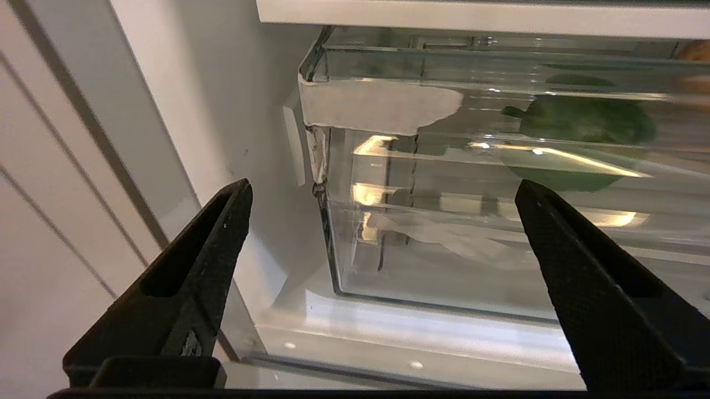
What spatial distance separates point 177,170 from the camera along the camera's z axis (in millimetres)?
172

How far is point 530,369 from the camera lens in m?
0.24

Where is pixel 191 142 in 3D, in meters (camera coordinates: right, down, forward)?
(-0.076, -0.027, 0.163)

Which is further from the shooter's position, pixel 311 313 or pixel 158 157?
pixel 311 313

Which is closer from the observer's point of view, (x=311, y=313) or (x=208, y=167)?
(x=208, y=167)

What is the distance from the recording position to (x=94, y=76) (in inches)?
5.41

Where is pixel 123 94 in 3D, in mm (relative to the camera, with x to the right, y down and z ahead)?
(-95, -43, 143)

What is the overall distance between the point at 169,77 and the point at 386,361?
0.723ft

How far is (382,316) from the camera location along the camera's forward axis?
26.3 centimetres

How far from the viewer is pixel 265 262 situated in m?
0.26

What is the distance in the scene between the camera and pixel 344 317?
0.27 meters

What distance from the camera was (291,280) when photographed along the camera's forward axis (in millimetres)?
266

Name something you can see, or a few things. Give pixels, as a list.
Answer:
- clear fridge drawer (444, 265)
- glossy dark-green pepper (582, 119)
- white tape scrap (378, 105)

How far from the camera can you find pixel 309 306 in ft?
0.88

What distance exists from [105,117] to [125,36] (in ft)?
0.12

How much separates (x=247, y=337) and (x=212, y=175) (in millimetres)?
160

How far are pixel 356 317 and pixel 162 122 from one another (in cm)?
18.4

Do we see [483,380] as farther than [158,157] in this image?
Yes
